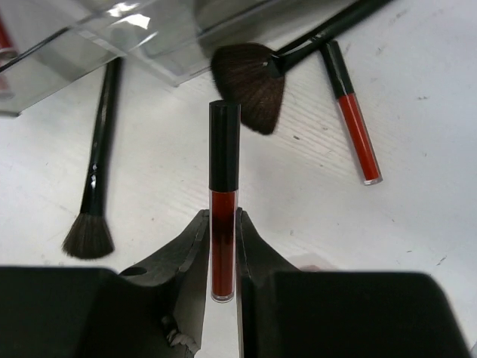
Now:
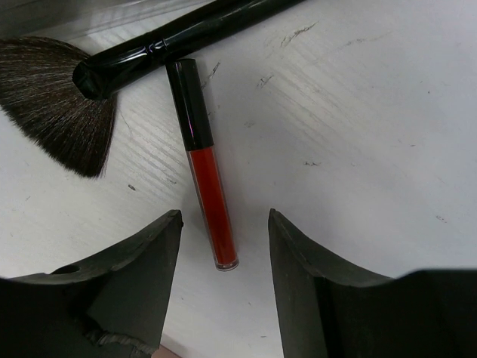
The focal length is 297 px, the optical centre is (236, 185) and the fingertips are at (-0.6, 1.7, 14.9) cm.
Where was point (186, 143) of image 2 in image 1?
[337, 95]
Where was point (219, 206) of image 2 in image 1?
[362, 136]
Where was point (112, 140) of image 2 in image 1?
[282, 106]
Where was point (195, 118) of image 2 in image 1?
[342, 76]
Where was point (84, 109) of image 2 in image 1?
[269, 85]
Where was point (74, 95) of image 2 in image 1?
[265, 76]
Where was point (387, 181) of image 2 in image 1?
out of view
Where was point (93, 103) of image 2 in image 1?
[275, 80]
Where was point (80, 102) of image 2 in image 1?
[267, 80]
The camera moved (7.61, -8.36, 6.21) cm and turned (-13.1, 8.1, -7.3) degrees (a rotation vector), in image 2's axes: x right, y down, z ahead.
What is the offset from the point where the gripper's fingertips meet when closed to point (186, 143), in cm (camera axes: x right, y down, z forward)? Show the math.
In image 1: (337, 95)
Lens distortion: small
Without the rotation = (337, 95) rotated by (13.1, -8.1, 7.3) degrees = (315, 32)
Parallax in x = 315 − 186 = 129 px
Pixels from centre = 315 − 236 = 79 px
Depth = (focal length × move right − pixels from centre × move ahead) / parallax = (297 × 7.61 − 79 × 6.21) / 129 = (2260.17 − 490.59) / 129 = 1769.58 / 129 = 13.7 cm
Right of the camera = (x − centre x) × depth / focal length = (186 − 236) × 13.7 / 297 = -2.3 cm
Down from the camera = (y − centre y) × depth / focal length = (143 − 185) × 13.7 / 297 = -1.9 cm
From the fingertips = (right, down, depth) − fingertips = (-2.3, -1.9, 13.7) − (-0.6, 1.7, 14.9) = (-1.7, -3.6, -1.2) cm
If I closed now, would that point be between the fingertips? no
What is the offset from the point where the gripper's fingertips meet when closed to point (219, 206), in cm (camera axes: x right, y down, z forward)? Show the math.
In image 1: (362, 136)
Lens distortion: small
Without the rotation = (362, 136) rotated by (13.1, -8.1, 7.3) degrees = (330, 81)
Parallax in y = 81 − 206 = -125 px
Pixels from centre = 81 − 185 = -104 px
Depth = (focal length × move down − pixels from centre × move ahead) / parallax = (297 × (-8.36) − (-104) × 6.21) / (-125) = (-2482.92 − (-645.84)) / (-125) = -1837.08 / (-125) = 14.7 cm
Right of the camera = (x − centre x) × depth / focal length = (219 − 236) × 14.7 / 297 = -0.8 cm
Down from the camera = (y − centre y) × depth / focal length = (206 − 185) × 14.7 / 297 = 1.0 cm
From the fingertips = (right, down, depth) − fingertips = (-0.8, 1.0, 14.7) − (-0.6, 1.7, 14.9) = (-0.2, -0.7, -0.2) cm
If I closed now, would that point be between the fingertips? yes
